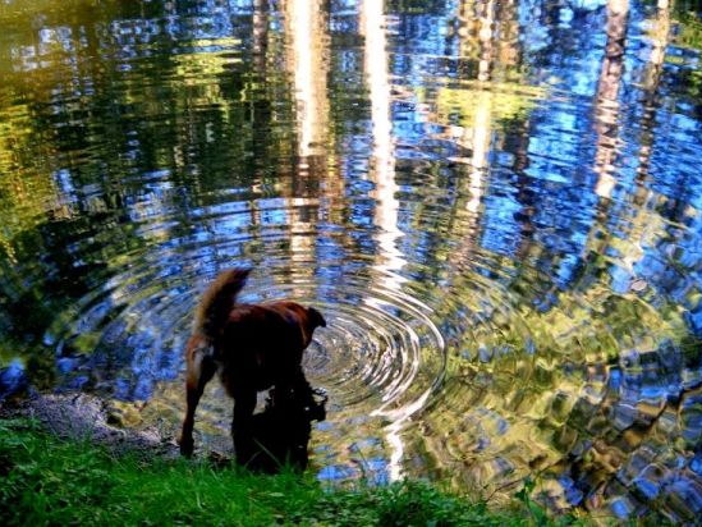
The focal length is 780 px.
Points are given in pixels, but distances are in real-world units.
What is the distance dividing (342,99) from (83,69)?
19.7 feet

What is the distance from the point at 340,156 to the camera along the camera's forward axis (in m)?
10.9

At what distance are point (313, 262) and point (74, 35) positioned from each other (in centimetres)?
1383

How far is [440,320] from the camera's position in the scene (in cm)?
699

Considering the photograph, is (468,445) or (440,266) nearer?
(468,445)

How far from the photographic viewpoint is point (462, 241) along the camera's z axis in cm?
835

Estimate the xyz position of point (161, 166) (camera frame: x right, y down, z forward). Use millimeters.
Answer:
(-2618, -1335, 10726)

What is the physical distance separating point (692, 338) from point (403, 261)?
9.25 feet

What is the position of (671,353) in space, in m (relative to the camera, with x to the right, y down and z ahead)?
(2.64, 0.74, 6.42)

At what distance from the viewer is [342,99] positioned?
44.3 ft

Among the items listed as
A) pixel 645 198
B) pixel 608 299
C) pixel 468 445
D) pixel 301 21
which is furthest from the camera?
pixel 301 21

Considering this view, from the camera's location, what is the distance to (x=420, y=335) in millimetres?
6777

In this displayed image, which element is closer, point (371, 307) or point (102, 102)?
point (371, 307)

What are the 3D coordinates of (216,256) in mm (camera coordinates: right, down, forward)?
(-1412, -74, 8163)

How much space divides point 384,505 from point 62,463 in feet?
5.83

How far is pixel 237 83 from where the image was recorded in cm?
1467

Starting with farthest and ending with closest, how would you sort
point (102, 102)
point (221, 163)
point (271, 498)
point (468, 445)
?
point (102, 102)
point (221, 163)
point (468, 445)
point (271, 498)

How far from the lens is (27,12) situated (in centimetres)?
2158

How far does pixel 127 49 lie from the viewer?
1773 cm

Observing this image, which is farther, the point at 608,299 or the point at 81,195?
the point at 81,195

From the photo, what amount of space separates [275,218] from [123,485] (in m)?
5.14

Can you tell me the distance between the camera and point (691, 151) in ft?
34.3

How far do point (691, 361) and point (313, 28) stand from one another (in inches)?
582
